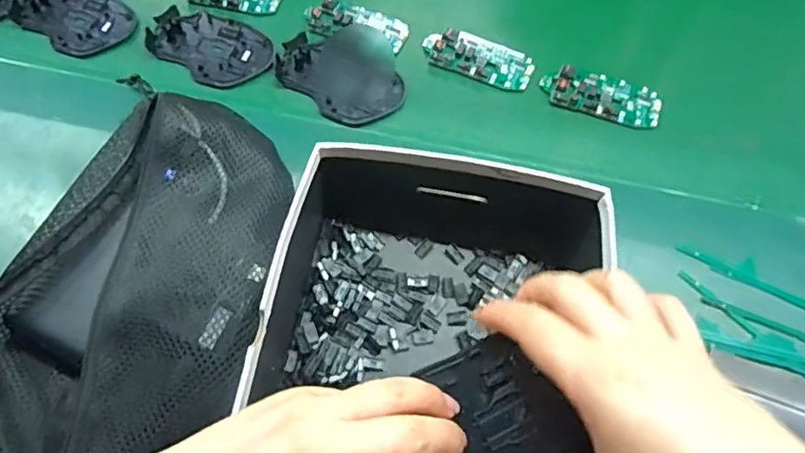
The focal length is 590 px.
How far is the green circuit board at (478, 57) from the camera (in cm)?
52.9
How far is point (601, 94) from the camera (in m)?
0.50
